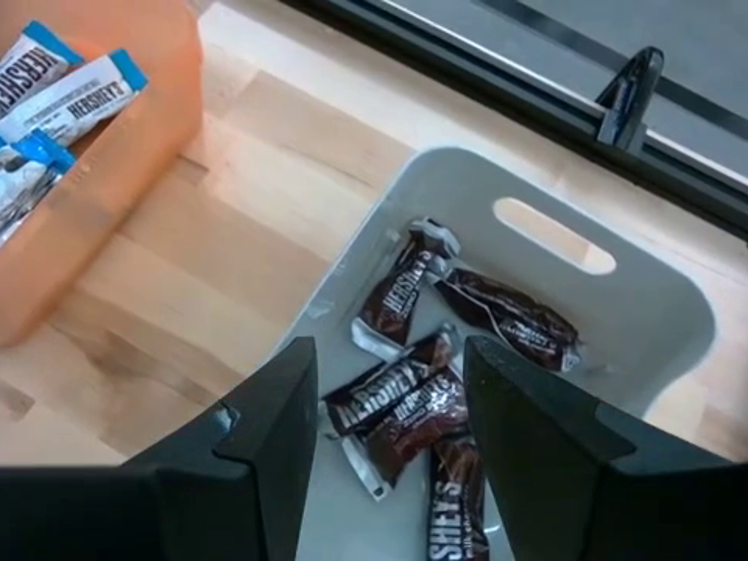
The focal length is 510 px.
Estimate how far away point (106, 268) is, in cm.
26.0
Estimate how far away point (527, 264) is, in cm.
24.0
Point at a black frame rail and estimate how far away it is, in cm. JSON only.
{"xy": [667, 172], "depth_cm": 28.6}
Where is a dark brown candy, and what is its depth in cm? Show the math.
Location: (491, 304)
Edges: (444, 277), (578, 356)
Size in the image = √((578 − 444)² + (356 − 277)²) = 156 px
Actual size ≈ 7.6 cm
Depth = focal length × actual size / size in the image = 510 × 7.6 / 156 = 24.8 cm
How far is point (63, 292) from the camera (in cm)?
25.0
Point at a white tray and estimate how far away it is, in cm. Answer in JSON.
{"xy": [636, 309], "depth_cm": 21.7}
